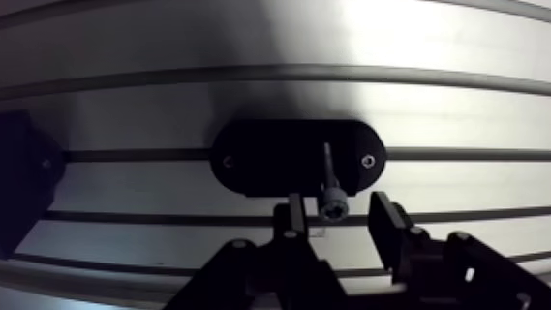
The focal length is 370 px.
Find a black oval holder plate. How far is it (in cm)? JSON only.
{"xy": [266, 157], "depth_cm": 21.3}
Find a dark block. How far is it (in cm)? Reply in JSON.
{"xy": [11, 157], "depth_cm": 19.4}
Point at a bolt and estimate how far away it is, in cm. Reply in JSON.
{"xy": [368, 161], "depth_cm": 21.4}
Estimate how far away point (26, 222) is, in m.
0.21
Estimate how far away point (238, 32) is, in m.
0.19
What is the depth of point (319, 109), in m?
0.21
